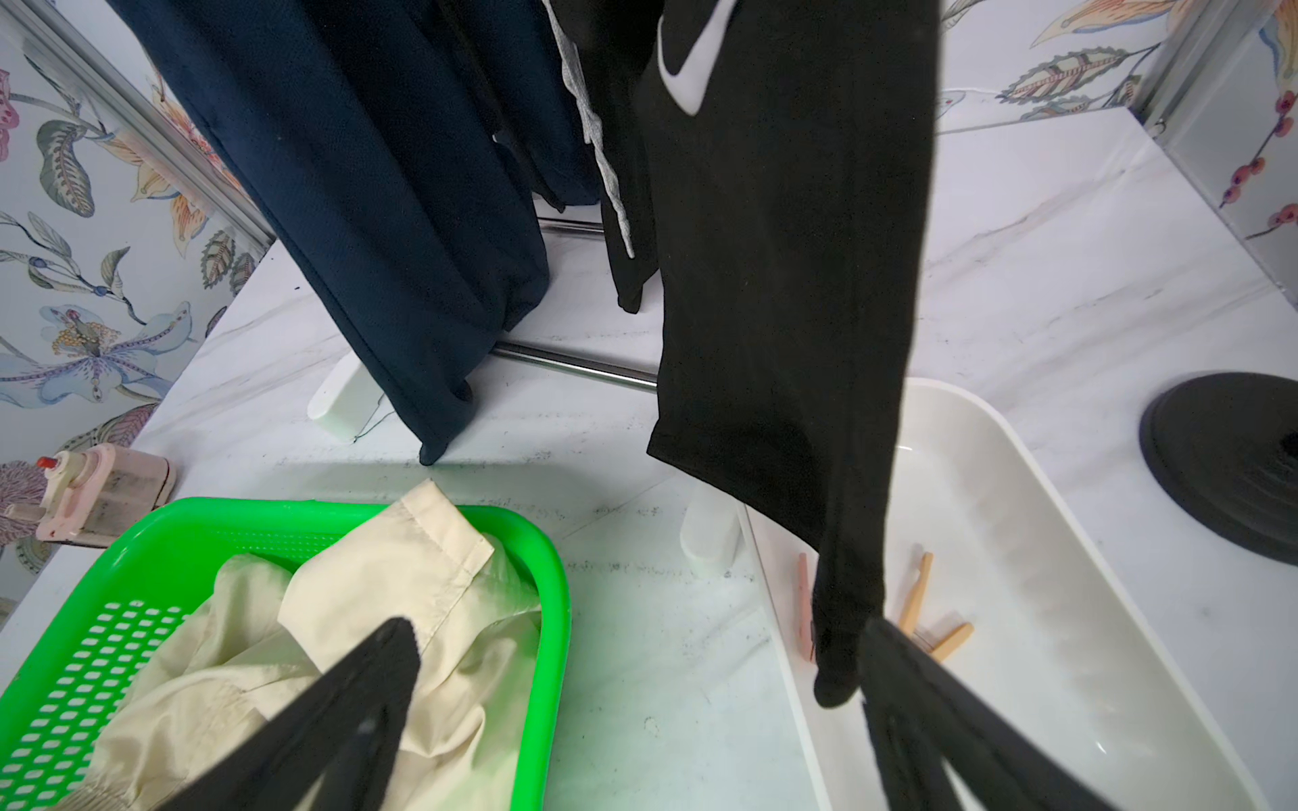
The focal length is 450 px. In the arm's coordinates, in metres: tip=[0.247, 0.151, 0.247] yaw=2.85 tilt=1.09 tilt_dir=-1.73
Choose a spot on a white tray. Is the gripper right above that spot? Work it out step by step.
White tray: pixel (1065, 663)
Where the gripper would land: (726, 702)
Offset right in the picture ≈ 0.185 m
Offset up in the picture ≈ 0.017 m
Picture right, in the arm's axes = (cos(yaw), sin(yaw)) = (cos(2.85), sin(2.85)) = (-0.958, 0.287)
Picture up, in the arm's axes = (-sin(yaw), cos(yaw)) = (-0.287, -0.958)
Move = offset right × picture right + offset up × picture up = 0.185 × (-0.958, 0.287) + 0.017 × (-0.287, -0.958) = (-0.182, 0.037) m
New position = tip + move = (0.247, 0.151) + (-0.182, 0.037) = (0.065, 0.188) m
Distance to move = √((-0.182)² + 0.037²) = 0.186 m
Lined up (within 0.02 m)? 0.186 ≥ 0.02, so no
